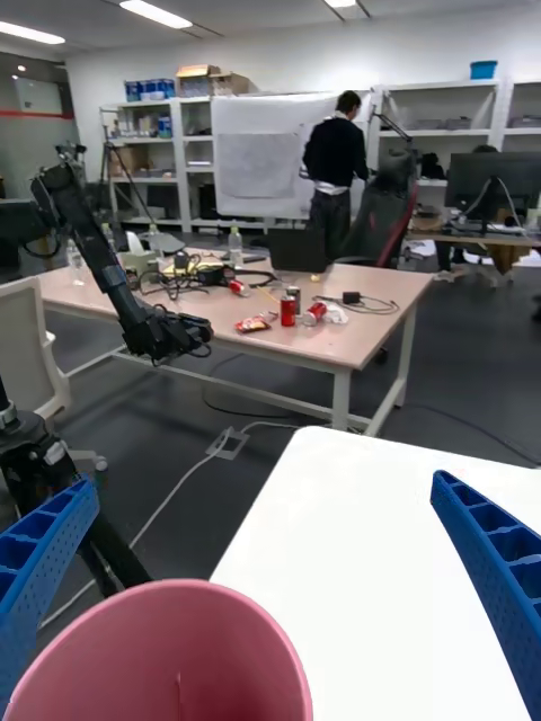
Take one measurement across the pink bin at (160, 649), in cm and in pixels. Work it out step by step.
Actual size ≈ 14.8 cm
Edge pixels: (45, 650), (294, 650)
Size in the image = 294 − 45 = 249 px
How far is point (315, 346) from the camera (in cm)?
140.5
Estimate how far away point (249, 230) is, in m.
6.90
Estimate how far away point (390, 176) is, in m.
2.69
